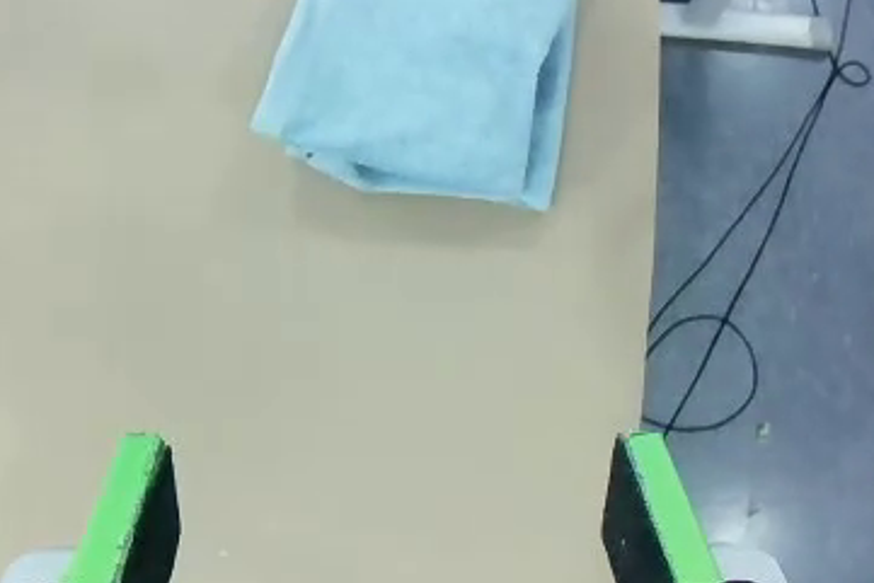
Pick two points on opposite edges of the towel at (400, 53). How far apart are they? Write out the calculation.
Physical span ~ 19.2 cm
Edge pixels: (283, 37), (569, 78)
Apparent span = sqrt((569 - 283)**2 + (78 - 37)**2) = 289 px
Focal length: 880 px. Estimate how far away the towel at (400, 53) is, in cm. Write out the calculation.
Distance from the camera = focal length * physical span / apparent span = 880 * 19.2 / 289 = 58.5 cm
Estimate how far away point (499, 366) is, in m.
0.569
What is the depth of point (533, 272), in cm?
57.4
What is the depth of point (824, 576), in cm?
131.4
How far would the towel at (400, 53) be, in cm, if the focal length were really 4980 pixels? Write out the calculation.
Distance from the camera = focal length * physical span / apparent span = 4980 * 19.2 / 289 = 330.9 cm
